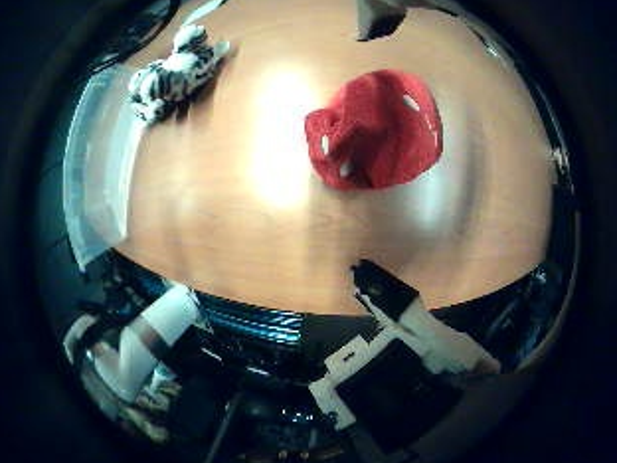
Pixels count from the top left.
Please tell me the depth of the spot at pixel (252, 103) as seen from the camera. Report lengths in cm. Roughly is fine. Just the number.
12
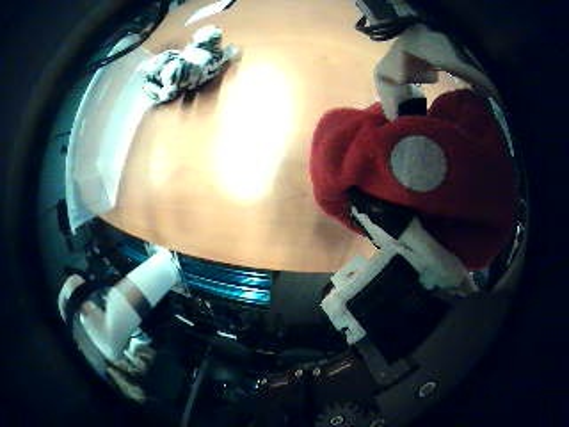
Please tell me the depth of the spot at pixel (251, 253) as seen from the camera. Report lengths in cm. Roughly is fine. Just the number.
21
